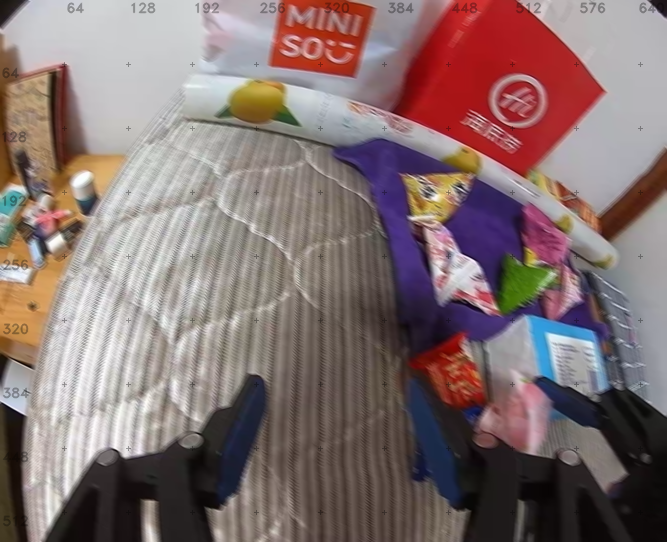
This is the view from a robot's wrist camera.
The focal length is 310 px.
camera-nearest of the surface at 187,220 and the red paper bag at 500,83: The surface at 187,220
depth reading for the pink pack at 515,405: 5.5 in
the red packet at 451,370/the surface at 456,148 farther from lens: The surface at 456,148
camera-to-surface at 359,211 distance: 11.2 in
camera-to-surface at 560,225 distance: 15.8 in
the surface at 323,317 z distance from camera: 8.3 in
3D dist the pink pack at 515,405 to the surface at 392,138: 11.0 in
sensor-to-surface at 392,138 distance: 12.0 in
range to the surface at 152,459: 2.5 in
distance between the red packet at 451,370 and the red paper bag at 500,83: 13.4 in
